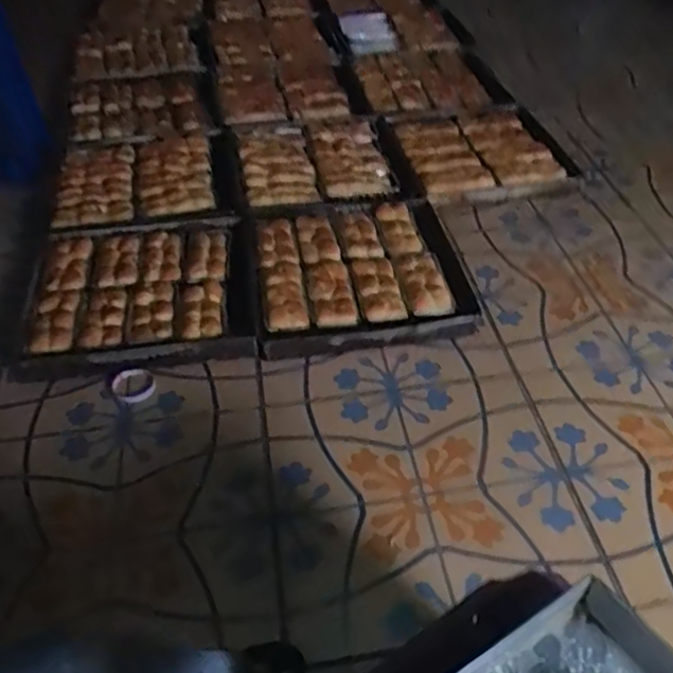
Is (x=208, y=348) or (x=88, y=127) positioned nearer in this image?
(x=208, y=348)

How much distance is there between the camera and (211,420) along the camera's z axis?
49.93 inches

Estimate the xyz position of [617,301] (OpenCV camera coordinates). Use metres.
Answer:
(0.620, -0.077, 1.474)

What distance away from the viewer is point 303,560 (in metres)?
1.05

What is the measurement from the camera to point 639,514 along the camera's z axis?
3.534 feet

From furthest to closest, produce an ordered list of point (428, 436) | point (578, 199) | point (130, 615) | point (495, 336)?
point (578, 199), point (495, 336), point (428, 436), point (130, 615)

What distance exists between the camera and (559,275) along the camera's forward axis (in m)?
1.57

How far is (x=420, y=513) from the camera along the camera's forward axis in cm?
109.9

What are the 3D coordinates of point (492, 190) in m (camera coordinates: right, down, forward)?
(0.402, -0.376, 1.757)

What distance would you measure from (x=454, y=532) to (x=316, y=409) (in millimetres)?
356

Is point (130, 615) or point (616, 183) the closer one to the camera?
point (130, 615)

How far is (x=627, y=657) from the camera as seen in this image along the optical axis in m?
0.63

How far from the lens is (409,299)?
1399mm

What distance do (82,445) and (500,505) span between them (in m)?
0.76

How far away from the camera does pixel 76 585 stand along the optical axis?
1.07 meters

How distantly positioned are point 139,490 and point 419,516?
0.48 m

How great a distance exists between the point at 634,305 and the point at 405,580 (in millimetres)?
839

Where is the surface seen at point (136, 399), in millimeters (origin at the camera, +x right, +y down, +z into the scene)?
(-387, 122, 1339)

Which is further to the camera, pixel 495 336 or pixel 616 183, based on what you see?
pixel 616 183

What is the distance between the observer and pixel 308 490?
115.6 centimetres

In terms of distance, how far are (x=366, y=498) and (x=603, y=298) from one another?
742mm

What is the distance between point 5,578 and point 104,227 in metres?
0.88

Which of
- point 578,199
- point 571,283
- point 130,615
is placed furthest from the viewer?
point 578,199
